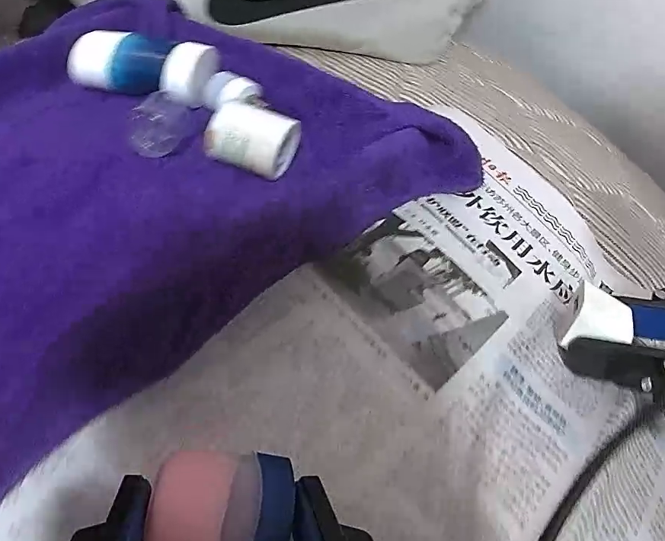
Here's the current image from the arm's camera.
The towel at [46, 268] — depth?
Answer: 5.7 in
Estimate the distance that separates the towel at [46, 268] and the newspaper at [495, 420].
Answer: 6.8 in
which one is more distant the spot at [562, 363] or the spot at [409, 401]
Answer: the spot at [562, 363]
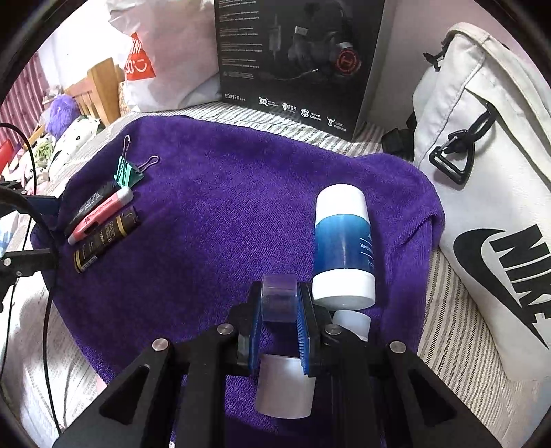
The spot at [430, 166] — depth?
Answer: 4.9 in
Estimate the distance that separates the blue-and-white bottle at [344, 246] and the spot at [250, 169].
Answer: 4.5 in
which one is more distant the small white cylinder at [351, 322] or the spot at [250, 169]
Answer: the spot at [250, 169]
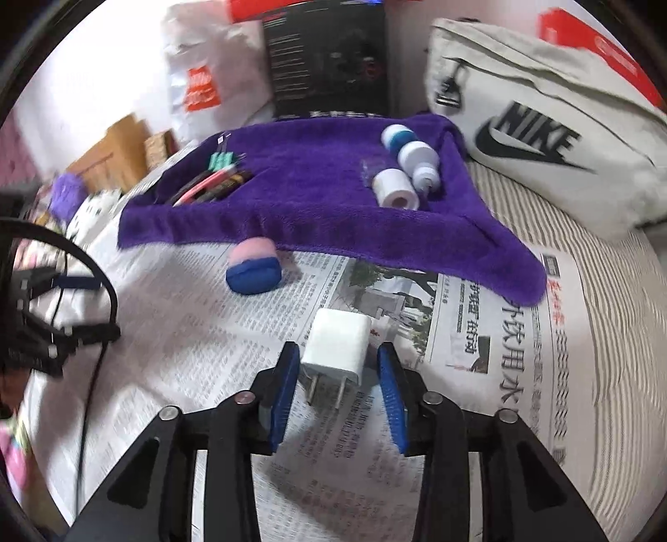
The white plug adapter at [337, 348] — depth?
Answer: 4.1 in
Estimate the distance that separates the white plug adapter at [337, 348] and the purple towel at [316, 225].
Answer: 3.2 in
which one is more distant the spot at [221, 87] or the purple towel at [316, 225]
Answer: the spot at [221, 87]
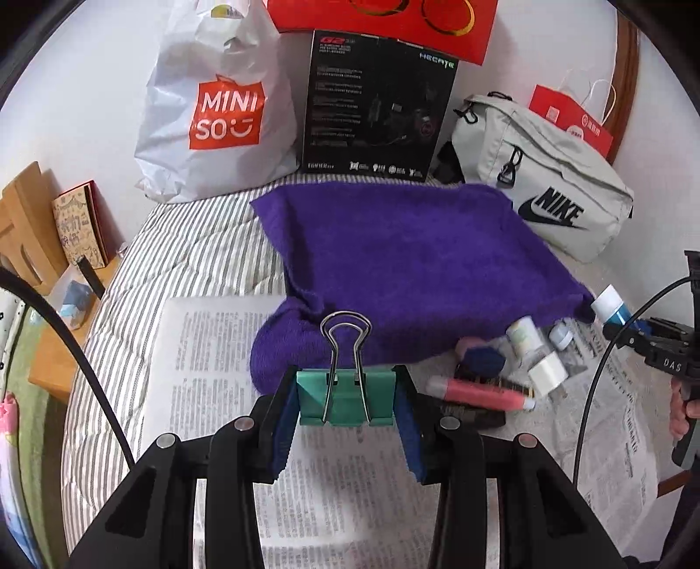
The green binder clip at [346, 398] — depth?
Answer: 4.0 in
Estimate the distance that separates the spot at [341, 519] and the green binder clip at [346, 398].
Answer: 3.6 in
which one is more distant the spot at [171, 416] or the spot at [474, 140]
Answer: the spot at [474, 140]
